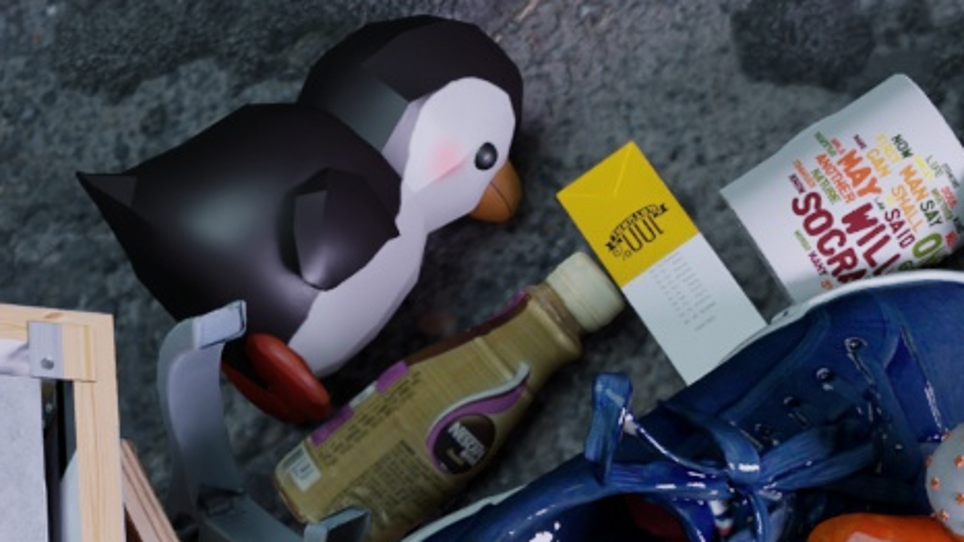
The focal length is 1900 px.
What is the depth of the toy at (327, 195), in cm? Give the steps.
Edges: (152, 297), (519, 68)
Real size ≈ 19.0 cm
Size in the image = √((519 - 152)² + (297 - 68)²) = 433 px
Distance = focal length × real size / size in the image = 1900 × 19.0 / 433 = 83.4 cm
